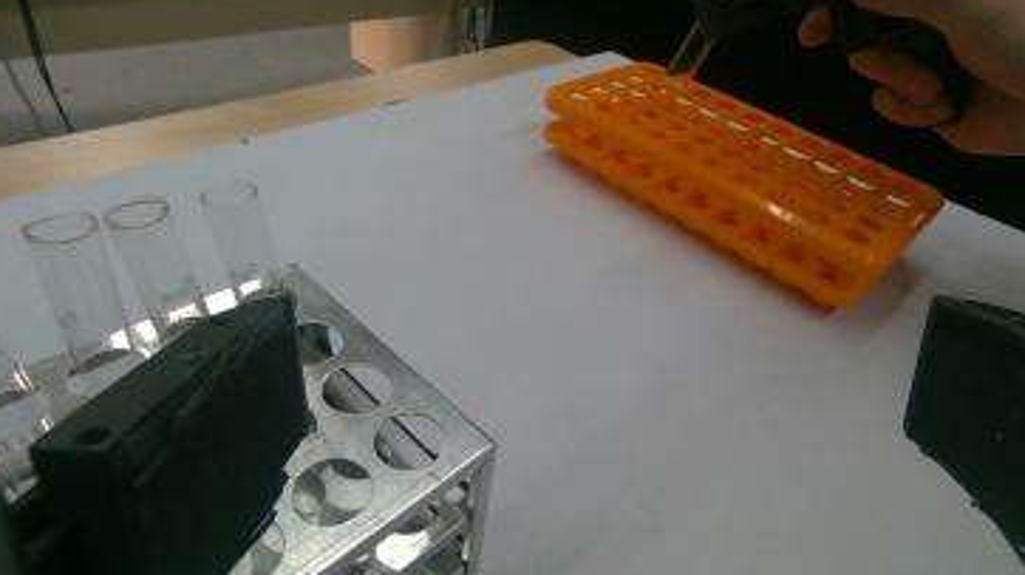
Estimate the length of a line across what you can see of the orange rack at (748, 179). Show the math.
True size ≈ 23.5 cm
Edge pixels: (547, 99), (896, 256)
Size in the image = √((896 − 547)² + (256 − 99)²) = 383 px
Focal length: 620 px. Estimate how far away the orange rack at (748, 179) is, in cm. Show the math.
Distance from the camera = focal length × true size ÷ size in the image = 620 × 23.5 ÷ 383 = 38.0 cm
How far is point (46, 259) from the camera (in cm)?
14.2
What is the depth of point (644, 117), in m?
0.411
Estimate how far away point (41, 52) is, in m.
1.212
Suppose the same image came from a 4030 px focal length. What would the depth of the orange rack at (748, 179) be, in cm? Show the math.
Distance from the camera = focal length × true size ÷ size in the image = 4030 × 23.5 ÷ 383 = 247.3 cm
